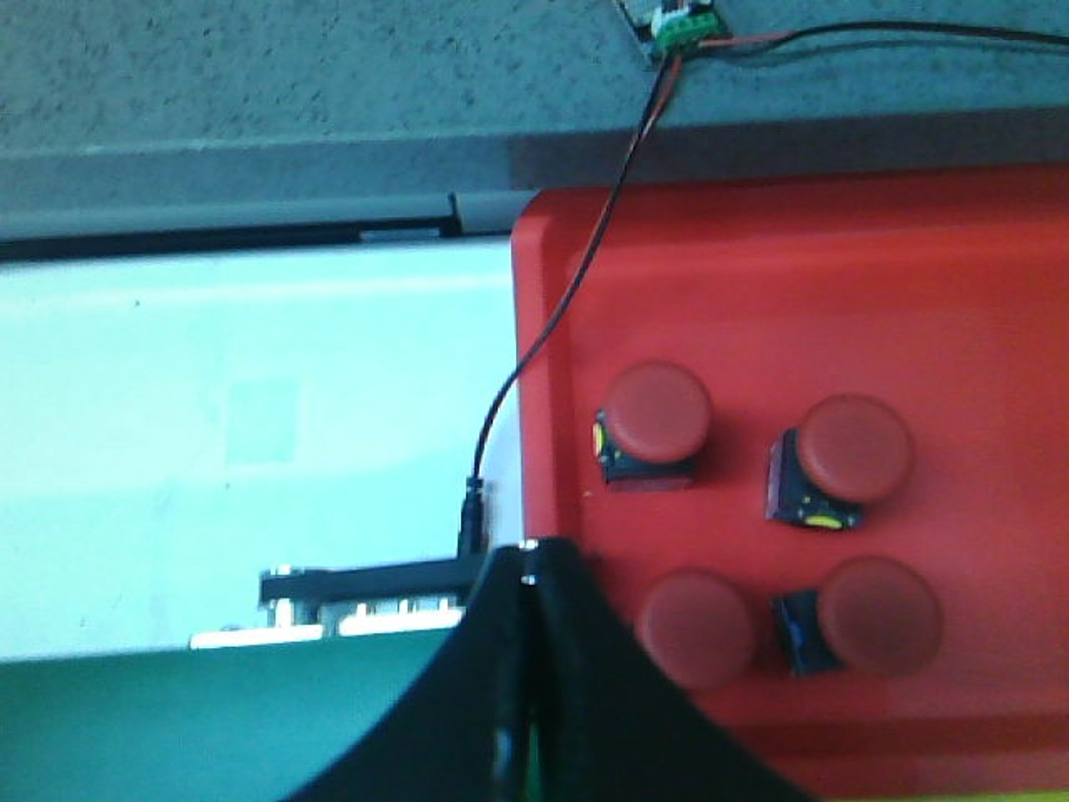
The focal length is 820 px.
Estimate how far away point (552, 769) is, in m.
0.09
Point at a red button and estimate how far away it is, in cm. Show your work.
Position in the image: (658, 408)
Opposite edges: (603, 412), (710, 412)
Size in the image = 710 - 603 = 107 px
Actual size: about 3.7 cm
Distance = focal length * actual size / size in the image = 820 * 3.7 / 107 = 28.4 cm
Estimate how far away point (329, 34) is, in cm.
32.7
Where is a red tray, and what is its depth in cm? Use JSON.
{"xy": [911, 291], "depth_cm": 38.1}
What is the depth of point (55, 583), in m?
0.35
